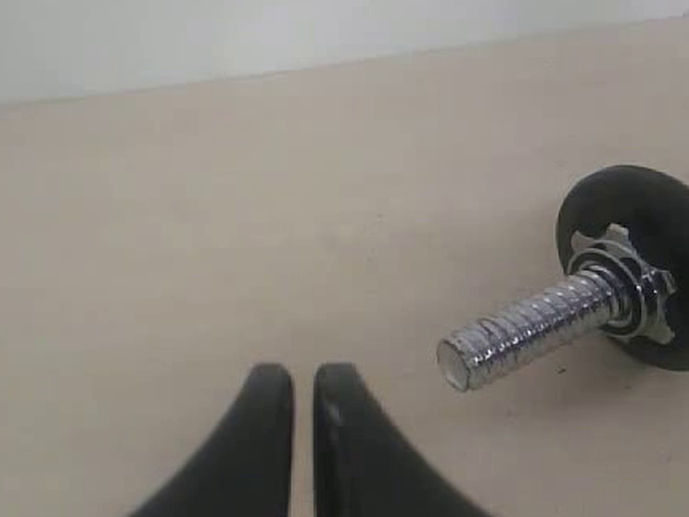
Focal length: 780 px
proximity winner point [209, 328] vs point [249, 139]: Point [209, 328]
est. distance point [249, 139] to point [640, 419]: 13.0 inches
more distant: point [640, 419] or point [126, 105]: Point [126, 105]
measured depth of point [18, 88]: 24.6 inches
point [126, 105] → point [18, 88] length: 3.6 inches
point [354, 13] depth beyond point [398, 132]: 3.4 inches
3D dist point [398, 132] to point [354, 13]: 5.6 inches
